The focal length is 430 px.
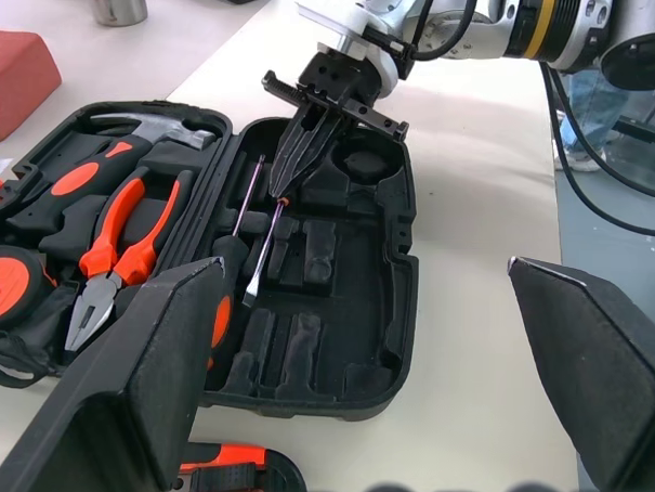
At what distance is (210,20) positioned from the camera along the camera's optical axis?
586mm

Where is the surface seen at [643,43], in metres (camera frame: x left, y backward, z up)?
(-0.208, -0.277, 0.133)

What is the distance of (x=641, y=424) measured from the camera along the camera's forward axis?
0.06 meters

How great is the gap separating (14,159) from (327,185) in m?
0.28

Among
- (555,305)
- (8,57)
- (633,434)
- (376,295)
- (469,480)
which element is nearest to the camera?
(633,434)

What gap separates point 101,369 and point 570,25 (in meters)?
0.35

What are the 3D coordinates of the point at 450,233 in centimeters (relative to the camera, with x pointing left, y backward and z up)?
(-9.5, -32.9, 1.0)

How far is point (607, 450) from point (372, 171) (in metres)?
0.29

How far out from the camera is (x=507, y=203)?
1.172 ft

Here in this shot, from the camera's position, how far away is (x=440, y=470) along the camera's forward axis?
8.42 inches

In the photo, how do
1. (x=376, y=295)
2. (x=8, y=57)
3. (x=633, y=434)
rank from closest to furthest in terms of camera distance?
(x=633, y=434), (x=376, y=295), (x=8, y=57)

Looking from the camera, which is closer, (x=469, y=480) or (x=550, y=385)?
(x=550, y=385)

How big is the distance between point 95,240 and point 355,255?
0.559 feet

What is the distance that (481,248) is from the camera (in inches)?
12.59

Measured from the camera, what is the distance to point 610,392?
0.219 feet

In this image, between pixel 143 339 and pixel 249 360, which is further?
pixel 249 360

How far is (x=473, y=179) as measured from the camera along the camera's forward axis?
0.38 metres

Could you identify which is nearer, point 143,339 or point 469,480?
point 143,339

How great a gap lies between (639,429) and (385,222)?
0.787 feet

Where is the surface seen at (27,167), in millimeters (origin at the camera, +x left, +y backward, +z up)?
(220, -313, 58)

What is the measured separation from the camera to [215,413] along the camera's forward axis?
0.750ft

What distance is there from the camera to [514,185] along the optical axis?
37.4 cm

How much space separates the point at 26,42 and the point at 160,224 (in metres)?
0.28
